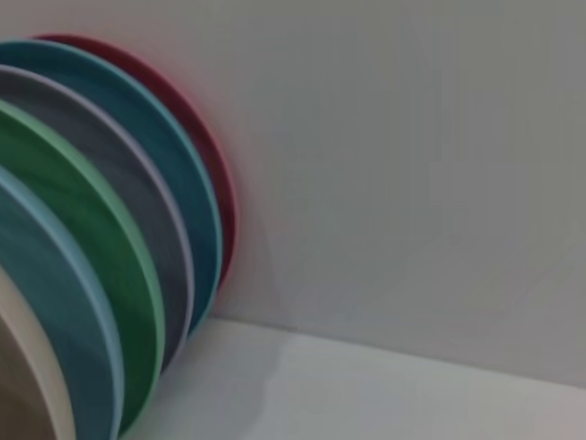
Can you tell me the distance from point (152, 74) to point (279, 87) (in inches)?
2.66

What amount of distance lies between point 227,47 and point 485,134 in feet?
0.44

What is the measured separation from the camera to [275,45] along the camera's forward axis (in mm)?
335

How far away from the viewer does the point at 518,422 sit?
348mm

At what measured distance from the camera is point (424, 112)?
0.33 meters

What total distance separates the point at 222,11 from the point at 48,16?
102 mm

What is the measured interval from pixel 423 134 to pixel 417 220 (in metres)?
0.05

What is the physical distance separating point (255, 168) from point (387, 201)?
0.240 ft

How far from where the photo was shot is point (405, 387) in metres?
0.37

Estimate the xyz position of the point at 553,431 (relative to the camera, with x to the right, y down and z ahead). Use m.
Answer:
(0.129, 0.105, 0.343)

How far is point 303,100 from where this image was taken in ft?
1.14

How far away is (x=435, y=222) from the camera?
0.36 meters

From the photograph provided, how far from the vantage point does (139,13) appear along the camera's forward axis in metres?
0.35

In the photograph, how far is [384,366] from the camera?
0.39 meters

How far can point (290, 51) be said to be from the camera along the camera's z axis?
335mm

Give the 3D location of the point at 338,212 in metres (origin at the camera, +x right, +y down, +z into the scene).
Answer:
(0.025, -0.004, 0.370)

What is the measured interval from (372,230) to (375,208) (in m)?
0.01

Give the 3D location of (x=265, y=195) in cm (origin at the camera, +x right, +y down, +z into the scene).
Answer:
(-1.5, -1.3, 37.8)
